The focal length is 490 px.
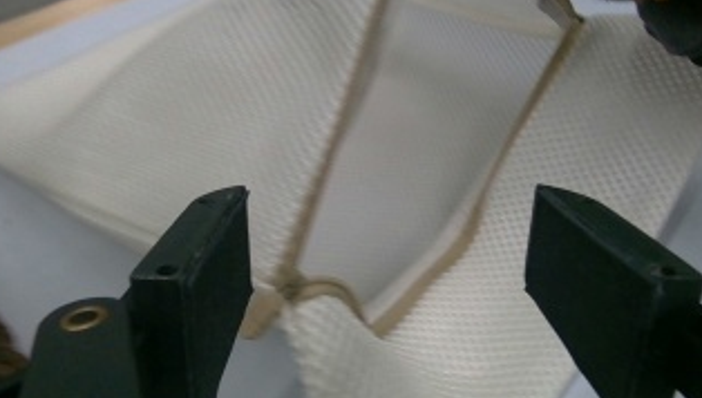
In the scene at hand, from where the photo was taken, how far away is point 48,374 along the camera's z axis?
0.185 ft

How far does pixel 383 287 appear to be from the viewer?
0.231m

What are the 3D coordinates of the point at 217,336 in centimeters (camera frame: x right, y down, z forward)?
(-2.2, 2.3, 8.1)

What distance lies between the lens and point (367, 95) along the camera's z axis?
12.91 inches

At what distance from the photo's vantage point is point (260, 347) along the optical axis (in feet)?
0.684

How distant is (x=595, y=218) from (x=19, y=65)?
1.335ft

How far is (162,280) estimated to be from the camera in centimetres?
6.8

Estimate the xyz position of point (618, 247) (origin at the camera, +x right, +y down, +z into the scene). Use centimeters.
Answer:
(4.3, 0.8, 7.8)

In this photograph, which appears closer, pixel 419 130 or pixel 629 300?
pixel 629 300

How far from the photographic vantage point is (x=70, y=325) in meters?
0.066

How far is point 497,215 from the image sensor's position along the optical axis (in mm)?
246

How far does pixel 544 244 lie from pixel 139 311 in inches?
2.97

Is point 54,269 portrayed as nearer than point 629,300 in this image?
No

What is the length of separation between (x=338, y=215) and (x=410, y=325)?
6.9 cm

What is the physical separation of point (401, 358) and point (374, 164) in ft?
0.387

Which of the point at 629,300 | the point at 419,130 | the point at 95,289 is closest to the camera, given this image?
the point at 629,300

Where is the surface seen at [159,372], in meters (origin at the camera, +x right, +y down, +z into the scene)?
(-0.028, 0.025, 0.070)

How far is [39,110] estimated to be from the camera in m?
0.313

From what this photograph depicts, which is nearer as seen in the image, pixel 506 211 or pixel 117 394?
pixel 117 394

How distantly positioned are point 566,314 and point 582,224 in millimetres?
17

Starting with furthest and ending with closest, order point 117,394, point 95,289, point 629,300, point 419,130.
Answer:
point 419,130 > point 95,289 > point 629,300 > point 117,394

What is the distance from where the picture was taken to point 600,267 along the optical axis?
0.265 feet

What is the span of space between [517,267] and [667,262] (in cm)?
16.0
